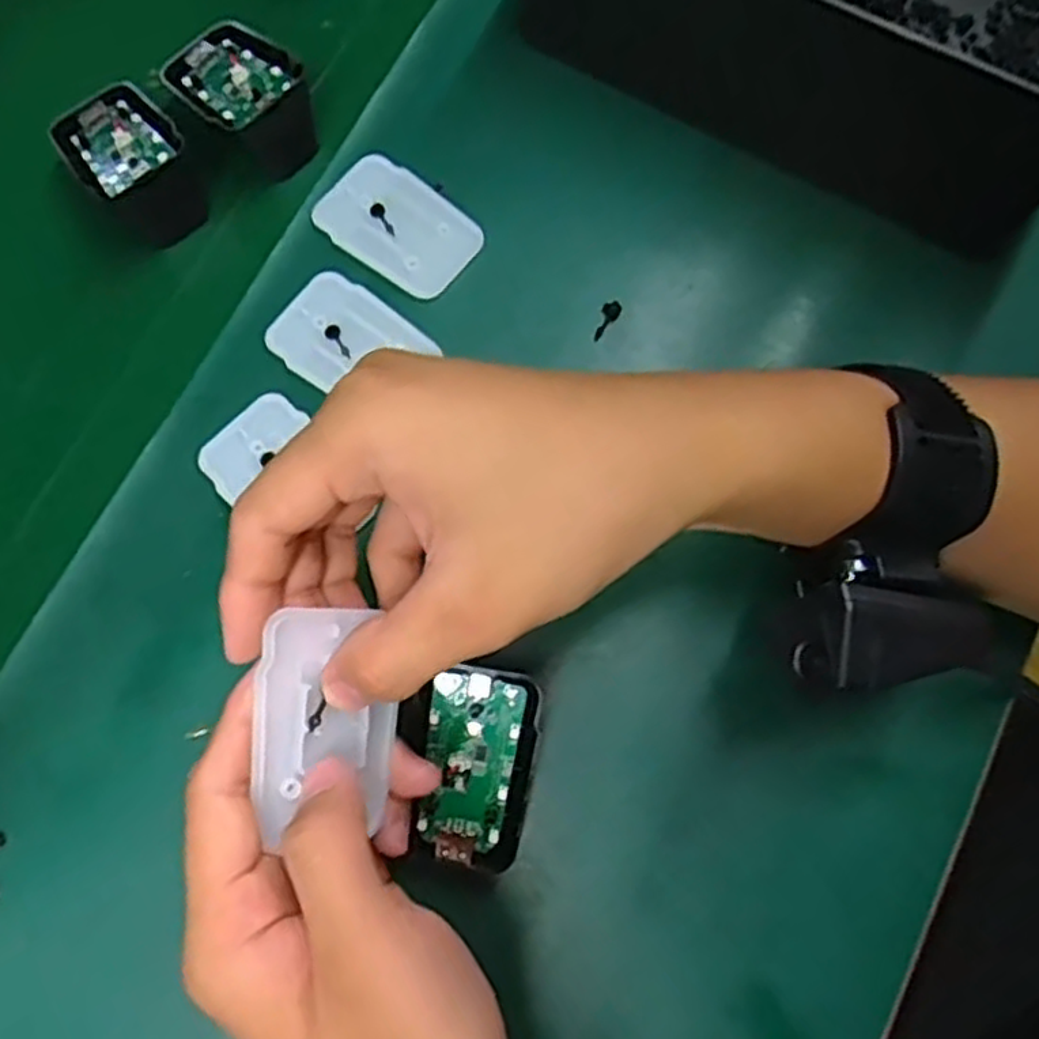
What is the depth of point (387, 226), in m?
0.373
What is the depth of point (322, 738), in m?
0.254
